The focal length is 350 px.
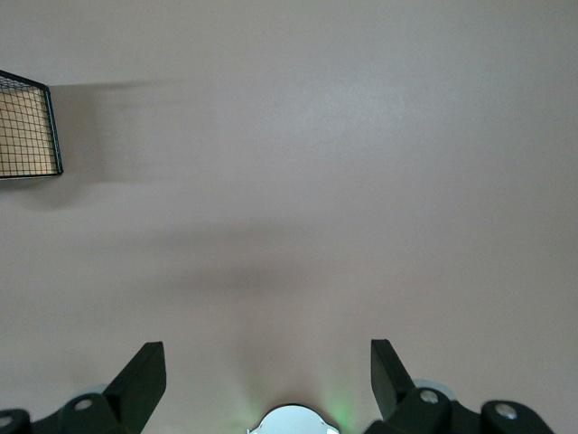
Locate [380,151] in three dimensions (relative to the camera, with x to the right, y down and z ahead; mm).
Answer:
(159, -119, 623)

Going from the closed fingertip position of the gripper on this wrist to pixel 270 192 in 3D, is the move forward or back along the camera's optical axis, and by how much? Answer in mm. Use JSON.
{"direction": "forward", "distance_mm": 476}

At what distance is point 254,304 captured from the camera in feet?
2.227

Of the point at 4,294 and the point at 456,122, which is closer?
the point at 456,122

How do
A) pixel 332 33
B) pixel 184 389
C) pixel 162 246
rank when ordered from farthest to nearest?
1. pixel 184 389
2. pixel 162 246
3. pixel 332 33

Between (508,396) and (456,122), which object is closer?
(456,122)

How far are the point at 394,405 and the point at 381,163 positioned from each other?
0.550 metres

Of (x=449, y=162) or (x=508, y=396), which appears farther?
(x=508, y=396)

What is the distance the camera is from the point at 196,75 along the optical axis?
60.7 centimetres

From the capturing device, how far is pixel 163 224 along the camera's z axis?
0.655 meters

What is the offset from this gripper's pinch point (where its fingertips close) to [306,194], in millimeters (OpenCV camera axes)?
(39, -103, 475)

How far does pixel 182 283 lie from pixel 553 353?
0.738 metres

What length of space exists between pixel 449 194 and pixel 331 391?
0.452m

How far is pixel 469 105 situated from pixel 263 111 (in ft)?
1.181

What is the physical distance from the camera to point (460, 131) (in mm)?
613

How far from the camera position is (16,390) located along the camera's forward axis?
0.723 m

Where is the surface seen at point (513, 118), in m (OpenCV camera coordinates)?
(0.389, -0.174, 0.607)

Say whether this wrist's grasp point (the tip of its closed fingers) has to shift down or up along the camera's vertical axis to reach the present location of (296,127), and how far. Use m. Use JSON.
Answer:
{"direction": "up", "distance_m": 0.221}

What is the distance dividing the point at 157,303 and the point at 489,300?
644mm

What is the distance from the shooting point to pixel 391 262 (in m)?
0.658

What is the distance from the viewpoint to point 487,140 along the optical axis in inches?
24.20

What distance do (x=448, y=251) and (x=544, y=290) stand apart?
20.3 cm

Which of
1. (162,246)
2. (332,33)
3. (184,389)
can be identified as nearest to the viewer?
(332,33)

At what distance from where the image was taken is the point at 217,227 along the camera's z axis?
2.145 feet

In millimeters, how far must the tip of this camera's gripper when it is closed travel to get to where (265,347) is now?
568

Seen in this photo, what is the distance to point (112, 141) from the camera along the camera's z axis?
630mm

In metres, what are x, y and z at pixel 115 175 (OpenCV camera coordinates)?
(-0.325, -0.078, 0.641)
